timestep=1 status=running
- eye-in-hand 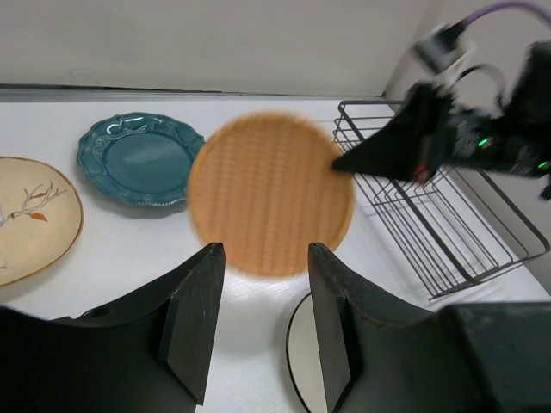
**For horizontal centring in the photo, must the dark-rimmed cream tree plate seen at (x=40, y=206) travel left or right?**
right

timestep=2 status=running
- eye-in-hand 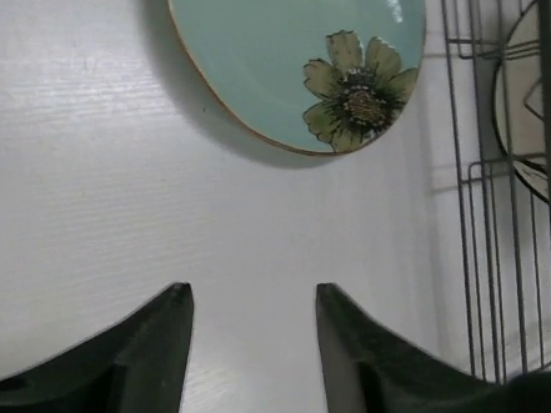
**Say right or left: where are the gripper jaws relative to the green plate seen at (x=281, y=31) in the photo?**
left

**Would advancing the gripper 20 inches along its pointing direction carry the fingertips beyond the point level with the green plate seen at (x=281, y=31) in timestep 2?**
Yes

